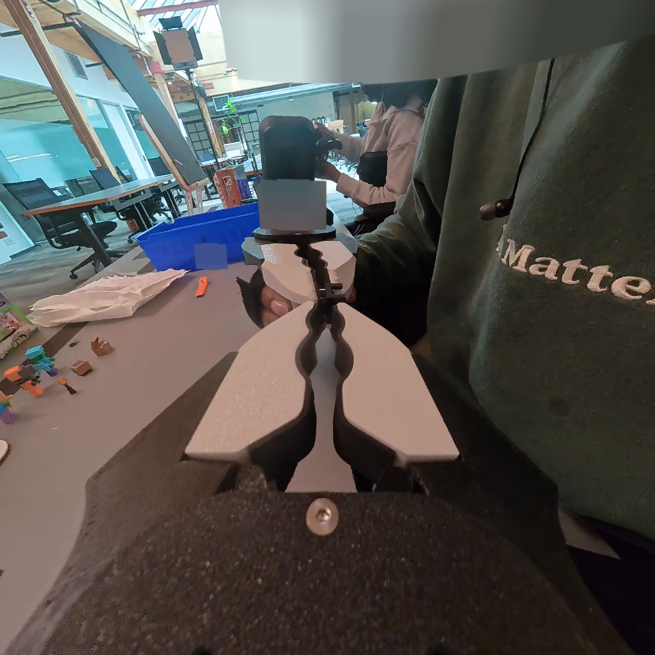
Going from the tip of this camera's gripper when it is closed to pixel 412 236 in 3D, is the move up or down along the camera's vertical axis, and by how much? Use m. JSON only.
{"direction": "up", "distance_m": 0.123}

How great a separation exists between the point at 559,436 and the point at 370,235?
32.7cm

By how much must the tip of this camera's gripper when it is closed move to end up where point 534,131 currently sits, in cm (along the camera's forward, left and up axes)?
(1.8, -12.3, 10.6)

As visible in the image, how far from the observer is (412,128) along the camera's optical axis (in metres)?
0.910

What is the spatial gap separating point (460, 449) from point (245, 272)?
60.2 cm

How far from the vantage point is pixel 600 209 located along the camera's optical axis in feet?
0.426

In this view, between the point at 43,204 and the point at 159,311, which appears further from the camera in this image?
the point at 43,204

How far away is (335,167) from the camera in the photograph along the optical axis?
3.541ft

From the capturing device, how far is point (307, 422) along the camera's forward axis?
74mm

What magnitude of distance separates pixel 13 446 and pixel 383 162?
3.805 ft

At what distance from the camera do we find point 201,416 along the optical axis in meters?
0.071

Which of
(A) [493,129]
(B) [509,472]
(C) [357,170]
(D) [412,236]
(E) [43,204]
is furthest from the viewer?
(E) [43,204]

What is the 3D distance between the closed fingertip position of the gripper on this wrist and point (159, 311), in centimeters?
48.4

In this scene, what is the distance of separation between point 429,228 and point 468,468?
0.352 m

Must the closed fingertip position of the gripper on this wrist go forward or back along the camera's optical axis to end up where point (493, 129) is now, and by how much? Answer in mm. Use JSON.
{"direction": "forward", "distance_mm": 63}

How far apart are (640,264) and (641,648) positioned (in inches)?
6.62

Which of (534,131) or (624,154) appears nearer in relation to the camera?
(624,154)

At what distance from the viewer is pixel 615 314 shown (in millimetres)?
131

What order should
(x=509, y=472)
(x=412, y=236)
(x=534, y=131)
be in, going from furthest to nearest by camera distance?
1. (x=412, y=236)
2. (x=534, y=131)
3. (x=509, y=472)

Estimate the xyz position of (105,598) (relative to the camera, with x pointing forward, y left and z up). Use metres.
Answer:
(0.040, 0.032, -0.039)

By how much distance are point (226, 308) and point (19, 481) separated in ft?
1.002

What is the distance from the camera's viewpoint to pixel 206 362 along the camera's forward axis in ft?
1.203

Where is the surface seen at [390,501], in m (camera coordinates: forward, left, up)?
(0.051, -0.012, -0.033)

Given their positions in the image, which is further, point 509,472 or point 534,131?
point 534,131

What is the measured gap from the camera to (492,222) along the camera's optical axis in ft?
0.725

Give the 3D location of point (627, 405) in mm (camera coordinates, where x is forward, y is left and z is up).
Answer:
(130, -142, -37)

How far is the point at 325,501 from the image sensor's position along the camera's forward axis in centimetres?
5.1
